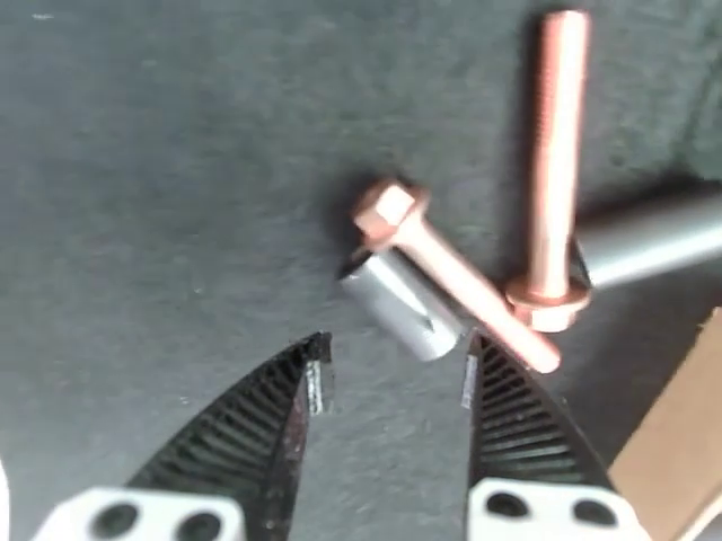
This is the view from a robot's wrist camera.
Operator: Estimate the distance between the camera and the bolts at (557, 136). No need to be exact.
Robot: 13 centimeters or so.
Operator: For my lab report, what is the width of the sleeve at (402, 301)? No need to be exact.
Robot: My estimate is 2 centimeters.
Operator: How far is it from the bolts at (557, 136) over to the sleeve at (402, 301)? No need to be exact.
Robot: 6 centimeters or so.
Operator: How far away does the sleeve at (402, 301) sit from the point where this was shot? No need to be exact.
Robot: It's about 16 centimeters away.
